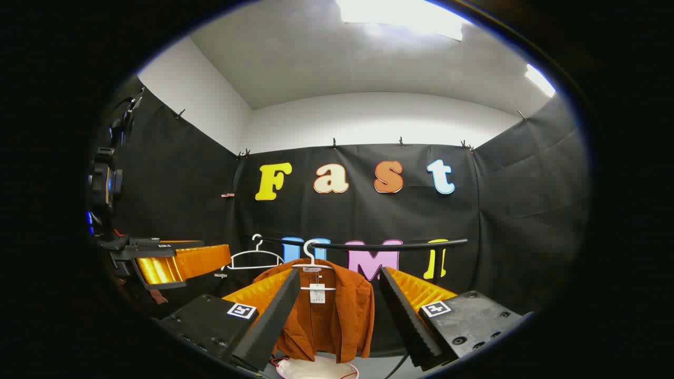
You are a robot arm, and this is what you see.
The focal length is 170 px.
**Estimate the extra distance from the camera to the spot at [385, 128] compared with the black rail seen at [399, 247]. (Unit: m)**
Roughly 1.450 metres.

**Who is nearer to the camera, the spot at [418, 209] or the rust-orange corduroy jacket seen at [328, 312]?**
The rust-orange corduroy jacket seen at [328, 312] is closest.

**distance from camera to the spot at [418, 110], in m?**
Around 1.868 metres.

